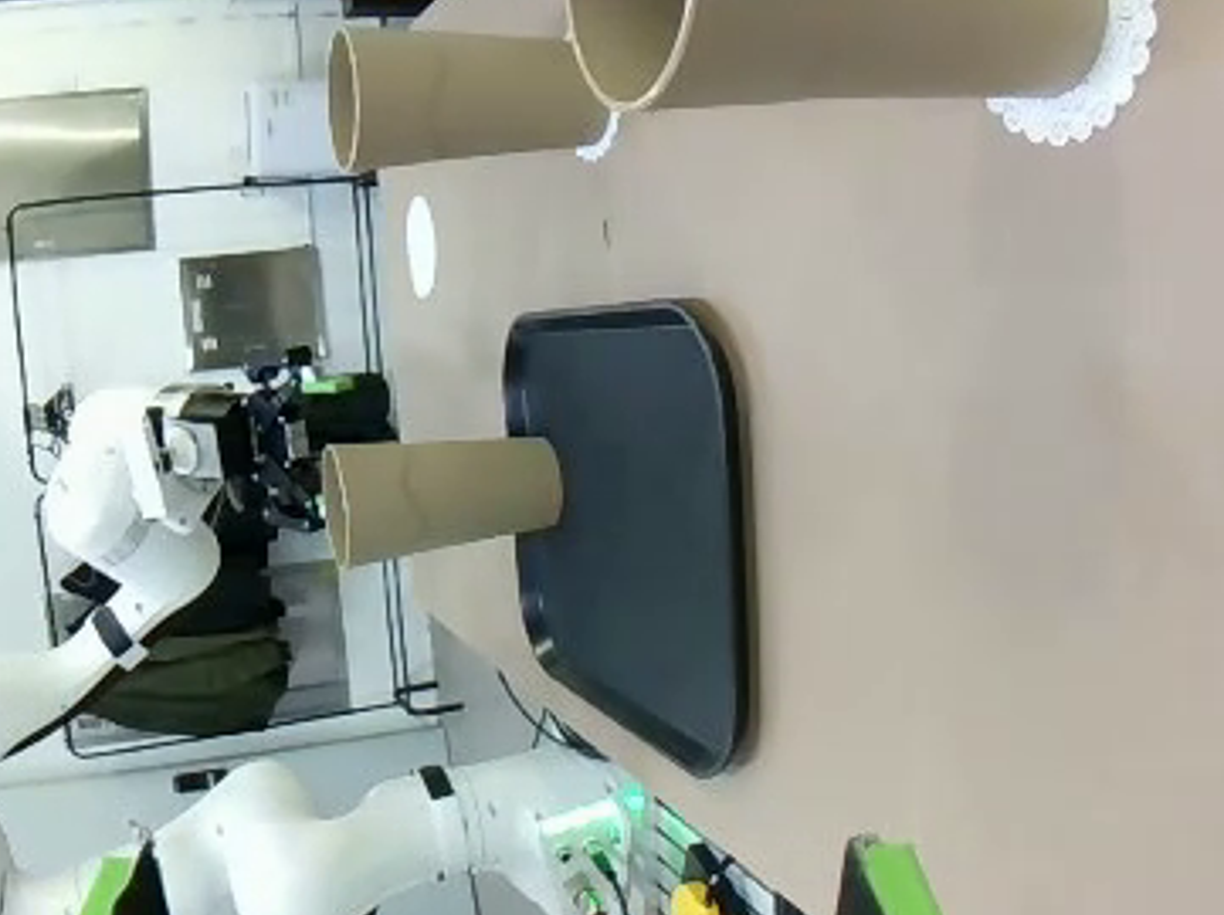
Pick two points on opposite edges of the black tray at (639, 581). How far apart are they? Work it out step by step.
Actual size ~ 26.4 cm
Edges: (615, 309), (646, 738)
Apparent size = sqrt((646 - 615)**2 + (738 - 309)**2) = 430 px
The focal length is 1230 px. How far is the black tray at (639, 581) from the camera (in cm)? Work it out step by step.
Distance from the camera = focal length * actual size / apparent size = 1230 * 26.4 / 430 = 75.5 cm
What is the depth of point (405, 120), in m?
0.654
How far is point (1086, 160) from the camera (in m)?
0.355
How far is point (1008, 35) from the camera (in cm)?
32.0
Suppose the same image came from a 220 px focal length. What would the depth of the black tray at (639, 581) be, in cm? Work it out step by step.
Distance from the camera = focal length * actual size / apparent size = 220 * 26.4 / 430 = 13.5 cm
